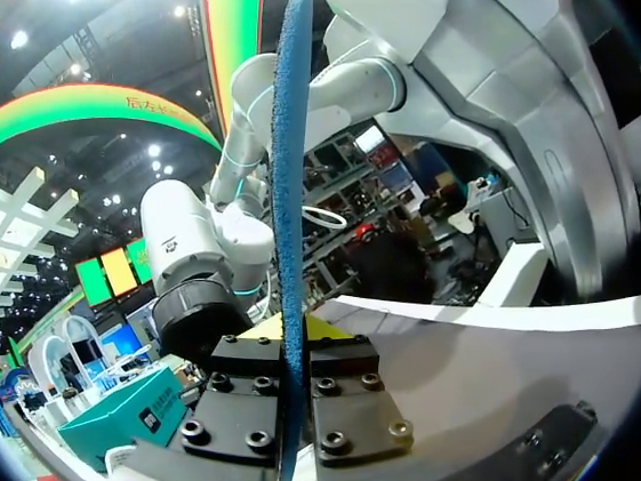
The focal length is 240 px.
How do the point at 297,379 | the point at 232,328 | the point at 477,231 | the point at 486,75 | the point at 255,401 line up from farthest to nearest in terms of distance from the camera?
the point at 477,231
the point at 486,75
the point at 232,328
the point at 297,379
the point at 255,401

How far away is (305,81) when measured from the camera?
63 millimetres

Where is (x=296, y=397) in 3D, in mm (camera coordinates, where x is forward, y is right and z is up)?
(83, -8, -63)

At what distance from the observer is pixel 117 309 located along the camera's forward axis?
4.89 metres

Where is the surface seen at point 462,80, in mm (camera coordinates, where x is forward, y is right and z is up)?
(239, 204, 217)

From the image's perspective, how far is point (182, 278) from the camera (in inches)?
8.37

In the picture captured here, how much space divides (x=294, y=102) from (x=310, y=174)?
250.4 centimetres

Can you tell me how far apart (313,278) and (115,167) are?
5455 millimetres

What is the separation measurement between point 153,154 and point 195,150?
4.088 feet

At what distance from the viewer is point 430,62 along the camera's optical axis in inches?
10.02

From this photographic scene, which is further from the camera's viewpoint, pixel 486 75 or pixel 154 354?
pixel 154 354

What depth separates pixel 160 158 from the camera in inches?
192.94

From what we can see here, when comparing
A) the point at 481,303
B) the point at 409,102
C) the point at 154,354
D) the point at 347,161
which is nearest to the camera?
the point at 409,102

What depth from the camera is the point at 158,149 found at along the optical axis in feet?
15.08

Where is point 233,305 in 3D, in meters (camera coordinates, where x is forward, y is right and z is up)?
(0.165, -0.063, -0.049)

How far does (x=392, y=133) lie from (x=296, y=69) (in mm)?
521

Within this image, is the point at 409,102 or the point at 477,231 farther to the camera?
the point at 477,231

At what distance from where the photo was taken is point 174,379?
0.55 metres

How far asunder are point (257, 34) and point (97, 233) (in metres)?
6.93

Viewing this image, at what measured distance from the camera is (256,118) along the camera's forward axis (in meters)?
0.34

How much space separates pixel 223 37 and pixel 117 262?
21.832 ft

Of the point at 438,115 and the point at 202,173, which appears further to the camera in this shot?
the point at 202,173

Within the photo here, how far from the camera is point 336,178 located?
8.351ft
